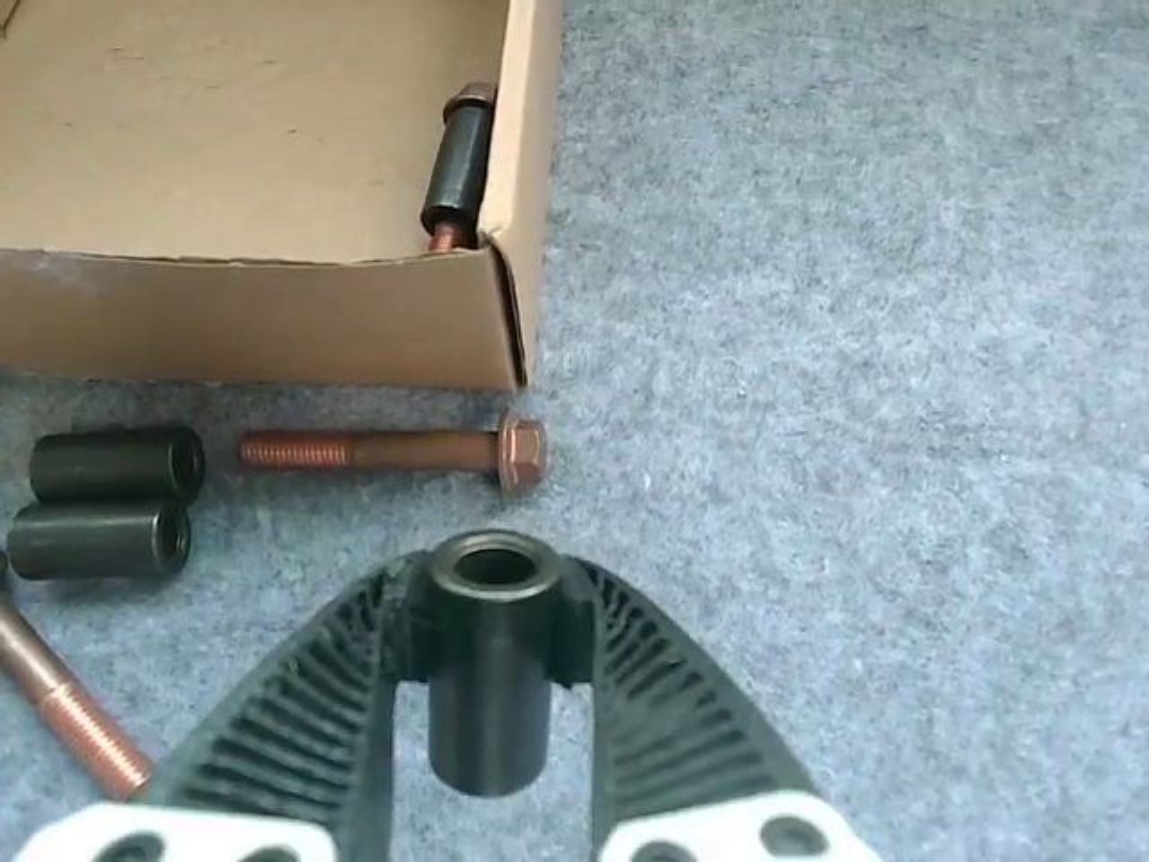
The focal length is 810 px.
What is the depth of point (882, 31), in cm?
25.3
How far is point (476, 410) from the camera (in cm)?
20.8
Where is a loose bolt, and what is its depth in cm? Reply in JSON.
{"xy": [385, 449], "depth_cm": 19.4}
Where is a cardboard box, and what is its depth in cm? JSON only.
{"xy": [270, 318], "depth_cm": 17.2}
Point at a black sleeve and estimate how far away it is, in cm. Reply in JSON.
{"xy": [489, 717], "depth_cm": 11.4}
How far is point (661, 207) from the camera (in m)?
0.23
